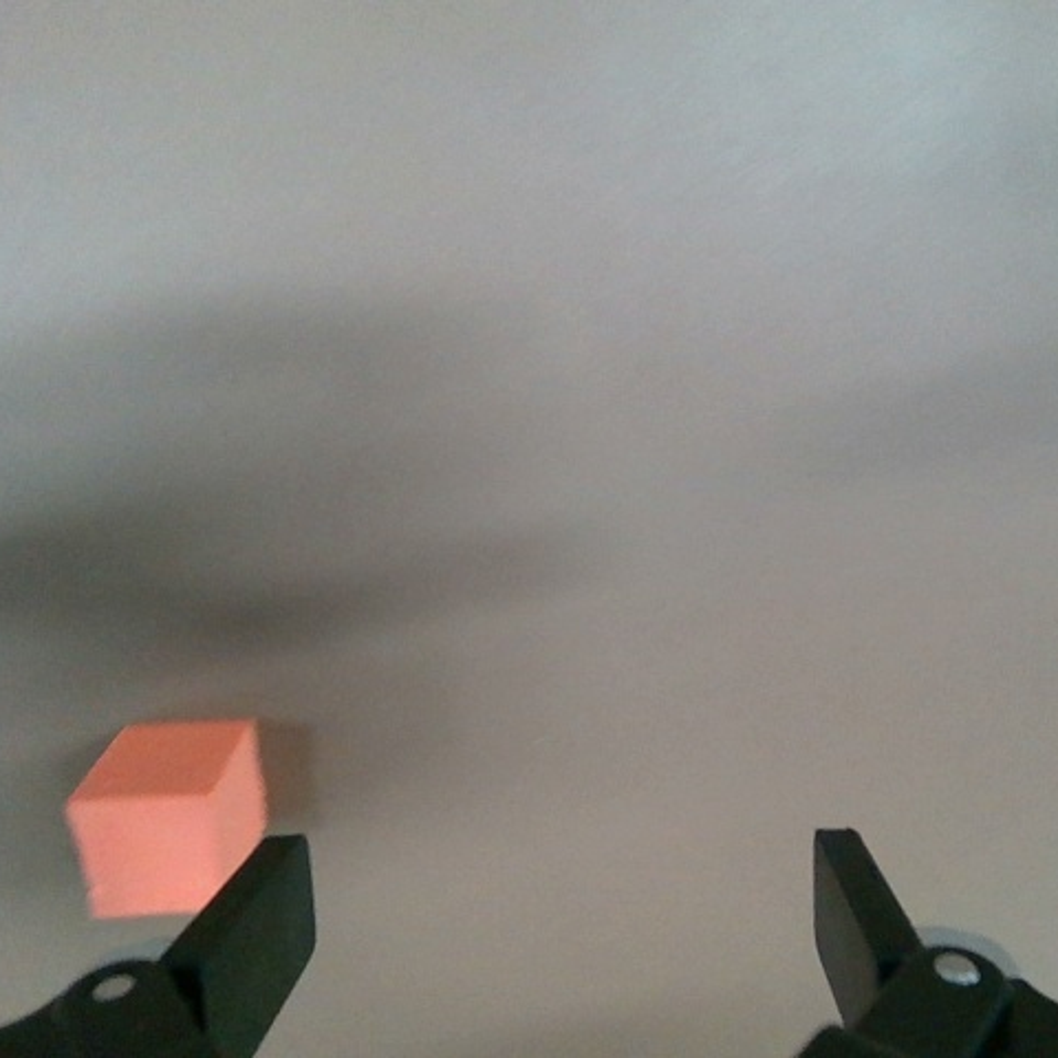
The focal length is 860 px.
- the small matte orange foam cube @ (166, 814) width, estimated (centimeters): 8.8
